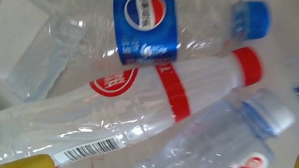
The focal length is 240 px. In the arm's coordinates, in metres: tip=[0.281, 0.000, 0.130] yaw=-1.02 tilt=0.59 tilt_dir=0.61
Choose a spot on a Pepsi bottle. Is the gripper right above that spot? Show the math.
Pepsi bottle: at (145, 23)
Where the gripper would land: (178, 142)
Error right in the picture: about -0.019 m
Error up in the picture: about 0.078 m
Picture right, in the arm's axes = (cos(yaw), sin(yaw)) = (cos(-1.02), sin(-1.02)) = (0.523, -0.852)
Picture up, in the arm's axes = (-sin(yaw), cos(yaw)) = (0.852, 0.523)
Move = error right * picture right + error up * picture up = -0.019 * (0.523, -0.852) + 0.078 * (0.852, 0.523) = (0.057, 0.057) m
Goal = tip + move = (0.281, 0.000) + (0.057, 0.057) = (0.338, 0.057) m
Distance to move = sqrt(0.057^2 + 0.057^2) = 0.081 m
Lined up (within 0.02 m)? 0.081 >= 0.02, so no
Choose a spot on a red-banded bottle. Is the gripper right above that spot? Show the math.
Red-banded bottle: at (175, 93)
Where the gripper would land: (178, 142)
Error right in the picture: about -0.001 m
Error up in the picture: about 0.033 m
Picture right, in the arm's axes = (cos(yaw), sin(yaw)) = (cos(-1.02), sin(-1.02)) = (0.523, -0.852)
Picture up, in the arm's axes = (-sin(yaw), cos(yaw)) = (0.852, 0.523)
Move = error right * picture right + error up * picture up = -0.001 * (0.523, -0.852) + 0.033 * (0.852, 0.523) = (0.028, 0.018) m
Goal = tip + move = (0.281, 0.000) + (0.028, 0.018) = (0.309, 0.018) m
Distance to move = sqrt(0.028^2 + 0.018^2) = 0.033 m
Lined up (within 0.02 m)? 0.033 >= 0.02, so no
